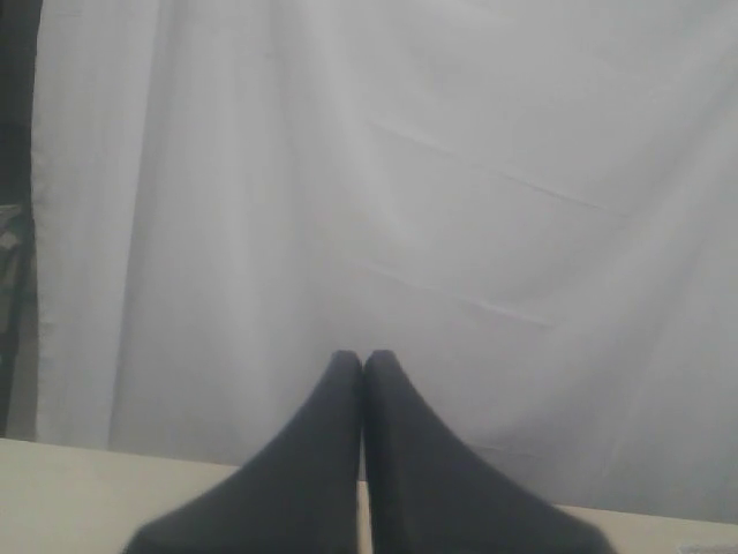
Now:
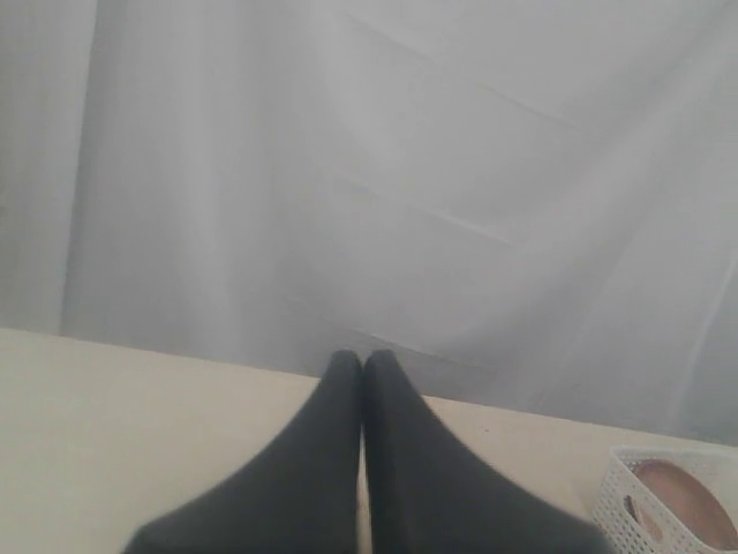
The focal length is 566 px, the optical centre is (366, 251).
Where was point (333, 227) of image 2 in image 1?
[370, 321]
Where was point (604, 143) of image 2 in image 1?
[633, 221]
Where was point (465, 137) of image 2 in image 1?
[492, 225]
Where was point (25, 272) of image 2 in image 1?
[77, 385]
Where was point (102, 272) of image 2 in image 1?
[148, 380]
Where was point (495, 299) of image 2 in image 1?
[539, 384]
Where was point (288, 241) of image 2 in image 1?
[327, 338]
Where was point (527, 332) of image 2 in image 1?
[577, 418]
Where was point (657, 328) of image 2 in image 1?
[715, 406]
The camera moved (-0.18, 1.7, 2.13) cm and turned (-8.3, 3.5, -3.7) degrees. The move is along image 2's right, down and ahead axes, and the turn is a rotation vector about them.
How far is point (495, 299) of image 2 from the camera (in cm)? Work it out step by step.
Match in image 1: (539, 384)
Lens distortion: small
Without the rotation = (539, 384) rotated by (8.3, -3.5, 3.7) degrees = (492, 308)
Shift in y = 308 - 299 = 9 px, too small to triangulate
Depth by eye ≈ 110.0 cm
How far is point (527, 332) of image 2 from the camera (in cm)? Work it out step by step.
Match in image 1: (577, 418)
Lens distortion: small
Without the rotation = (577, 418) rotated by (8.3, -3.5, 3.7) degrees = (524, 341)
Shift in y = 341 - 332 = 9 px, too small to triangulate
Depth by eye ≈ 113.1 cm
